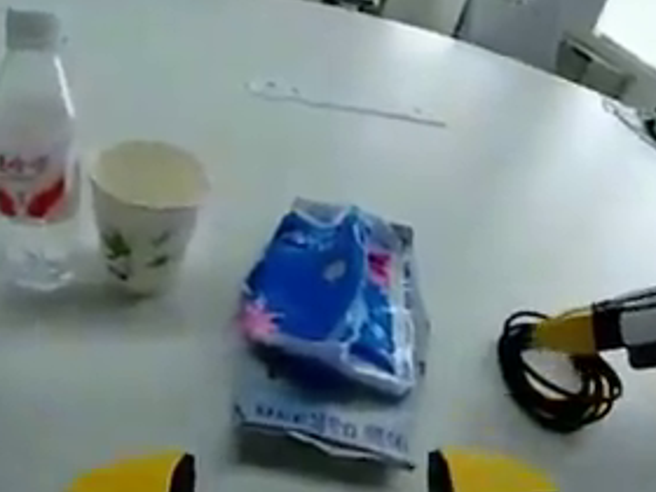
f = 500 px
**Question:** If you stuck a marker halfway between the blue plastic packet at column 326, row 301 and the paper cup at column 148, row 186, which side of the marker would the paper cup at column 148, row 186 be on, right or left? Format: JSON
**Answer:** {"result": "left"}

**Question:** If the image is turned a quarter turn counterclockwise, does the blue plastic packet at column 326, row 301 end up higher or lower than the paper cup at column 148, row 186? Format: JSON
**Answer:** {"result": "higher"}

**Question:** If the image is revealed gradually from the bottom up, which of the blue plastic packet at column 326, row 301 or the paper cup at column 148, row 186 appears first? Format: JSON
**Answer:** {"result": "the blue plastic packet"}

